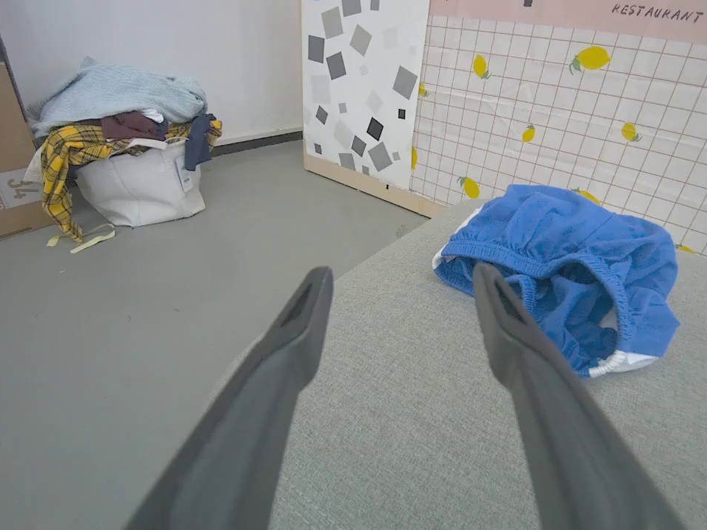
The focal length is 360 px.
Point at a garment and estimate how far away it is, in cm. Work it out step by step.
Location: (585, 262)
Edges: (483, 206), (672, 336)
Span in the image = √((672 − 483)² + (336 − 206)²) = 229 px
Real span ≈ 17.4 cm
Depth = focal length × real span ÷ span in the image = 360 × 17.4 ÷ 229 = 27.4 cm
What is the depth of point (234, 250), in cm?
106.5
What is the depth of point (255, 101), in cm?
169.8
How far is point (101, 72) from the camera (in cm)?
98.4
